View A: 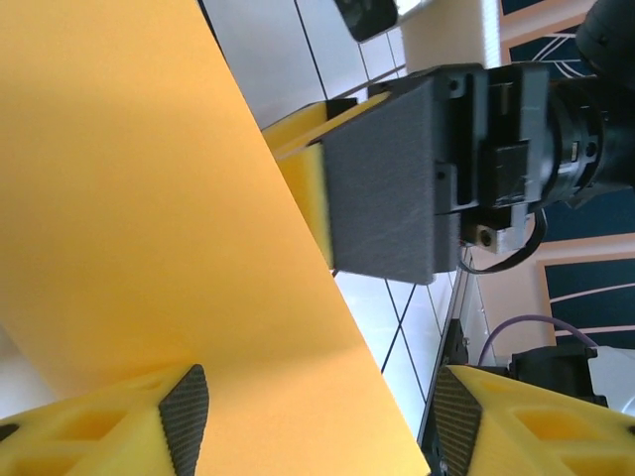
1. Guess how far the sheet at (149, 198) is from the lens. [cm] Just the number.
8.4
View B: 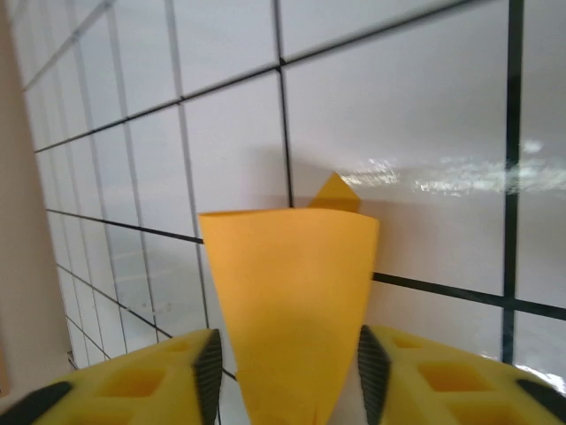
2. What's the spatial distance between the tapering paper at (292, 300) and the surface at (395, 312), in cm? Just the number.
4.6
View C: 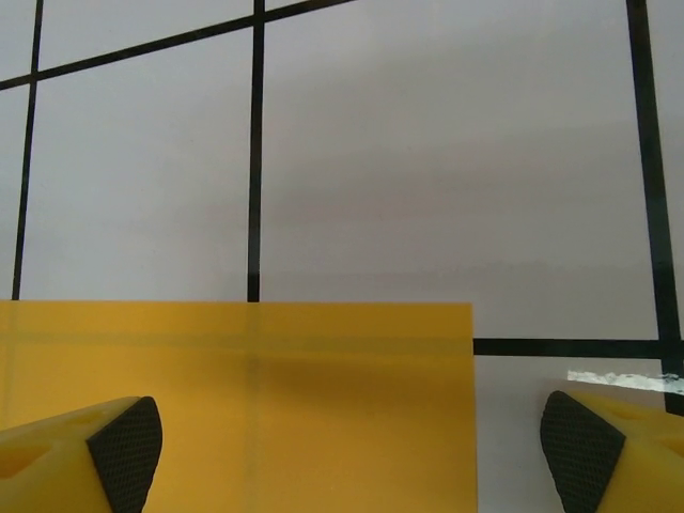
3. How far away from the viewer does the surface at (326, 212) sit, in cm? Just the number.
11.7
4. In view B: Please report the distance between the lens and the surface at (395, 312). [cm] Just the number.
15.0
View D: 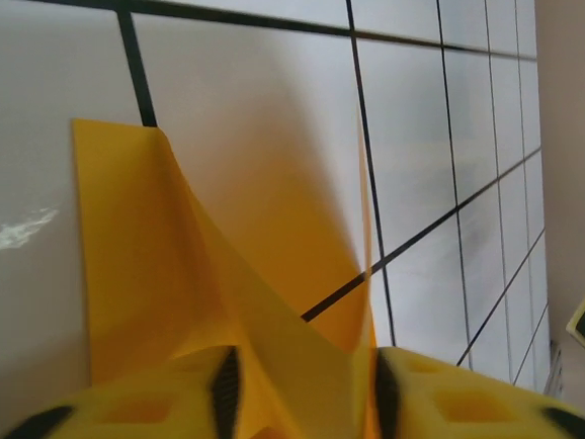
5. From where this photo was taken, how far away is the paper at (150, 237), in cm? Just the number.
9.8
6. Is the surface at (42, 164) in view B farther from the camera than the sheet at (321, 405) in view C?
yes
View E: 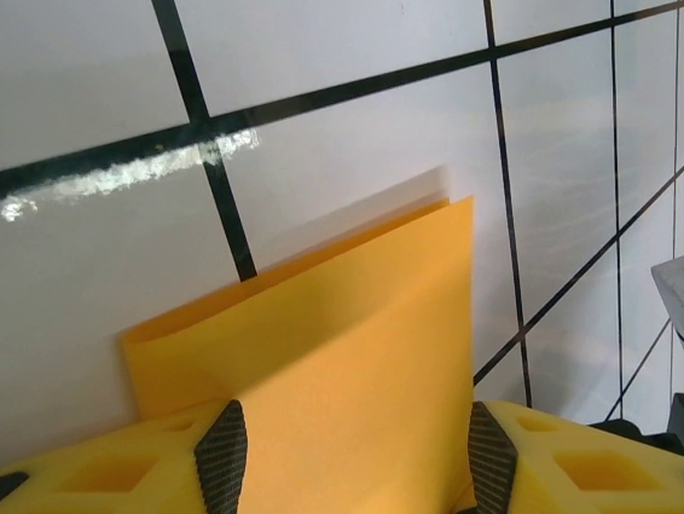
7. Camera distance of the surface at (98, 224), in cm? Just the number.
7.7
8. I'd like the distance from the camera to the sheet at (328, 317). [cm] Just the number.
11.0
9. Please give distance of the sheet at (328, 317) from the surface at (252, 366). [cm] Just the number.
2.1
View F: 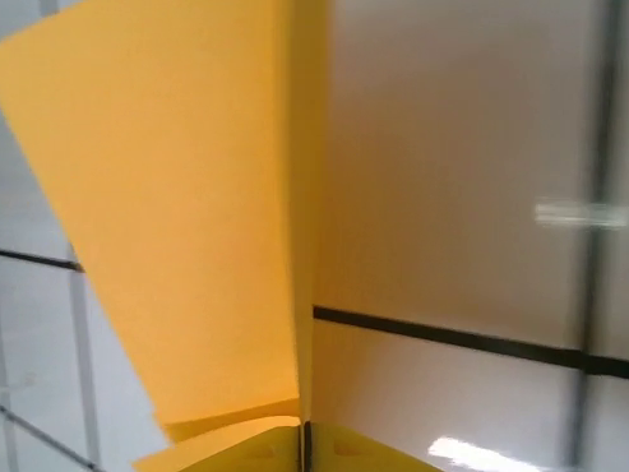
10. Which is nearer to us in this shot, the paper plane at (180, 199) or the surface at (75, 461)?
paper plane at (180, 199)
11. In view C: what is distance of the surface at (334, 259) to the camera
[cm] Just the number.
11.5
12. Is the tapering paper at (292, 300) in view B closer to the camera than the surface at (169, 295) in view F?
no
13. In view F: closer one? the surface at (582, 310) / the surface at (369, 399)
surface at (582, 310)
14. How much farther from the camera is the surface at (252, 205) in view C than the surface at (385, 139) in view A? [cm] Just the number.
2.1
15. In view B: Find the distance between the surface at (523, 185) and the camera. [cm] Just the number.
10.9
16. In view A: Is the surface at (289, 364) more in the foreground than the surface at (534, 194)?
yes
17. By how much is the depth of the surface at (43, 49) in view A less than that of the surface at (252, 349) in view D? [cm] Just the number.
4.3
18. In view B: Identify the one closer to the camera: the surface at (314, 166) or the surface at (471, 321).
surface at (471, 321)
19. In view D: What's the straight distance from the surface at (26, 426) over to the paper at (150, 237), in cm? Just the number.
4.7
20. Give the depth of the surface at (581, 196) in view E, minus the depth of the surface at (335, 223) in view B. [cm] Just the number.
5.7
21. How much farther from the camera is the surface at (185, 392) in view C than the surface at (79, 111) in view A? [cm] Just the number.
5.0
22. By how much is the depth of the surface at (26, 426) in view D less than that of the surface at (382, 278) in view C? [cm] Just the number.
5.1
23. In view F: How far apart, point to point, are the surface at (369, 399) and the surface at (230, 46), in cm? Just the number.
9.4
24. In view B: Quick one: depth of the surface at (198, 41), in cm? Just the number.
21.5
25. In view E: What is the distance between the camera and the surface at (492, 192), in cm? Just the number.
15.4
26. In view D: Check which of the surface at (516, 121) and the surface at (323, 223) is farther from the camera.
surface at (516, 121)
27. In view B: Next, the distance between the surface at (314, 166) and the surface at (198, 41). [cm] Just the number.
11.8
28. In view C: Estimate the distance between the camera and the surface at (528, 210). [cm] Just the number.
10.0
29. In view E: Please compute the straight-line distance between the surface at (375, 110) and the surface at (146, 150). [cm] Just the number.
5.6
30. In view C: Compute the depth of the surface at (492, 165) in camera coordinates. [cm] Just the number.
10.4
